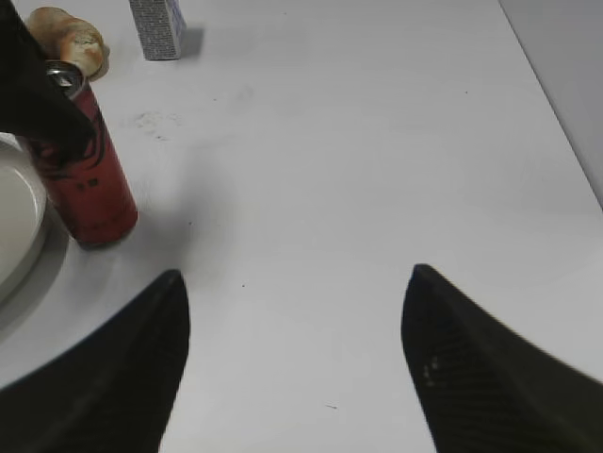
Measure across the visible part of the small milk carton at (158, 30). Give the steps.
Physical span ≈ 5.9 cm
Endpoints: (137, 30), (185, 30)
Span in pixels = 185 − 137 = 48 px
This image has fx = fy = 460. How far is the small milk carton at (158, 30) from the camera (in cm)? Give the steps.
Depth = focal length × physical span ÷ span in pixels = 460 × 5.9 ÷ 48 = 56.5 cm
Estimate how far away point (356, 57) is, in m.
0.540
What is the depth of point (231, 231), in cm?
39.8
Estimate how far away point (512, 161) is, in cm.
42.3
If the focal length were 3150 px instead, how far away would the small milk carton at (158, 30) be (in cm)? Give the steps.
Depth = focal length × physical span ÷ span in pixels = 3150 × 5.9 ÷ 48 = 387.2 cm
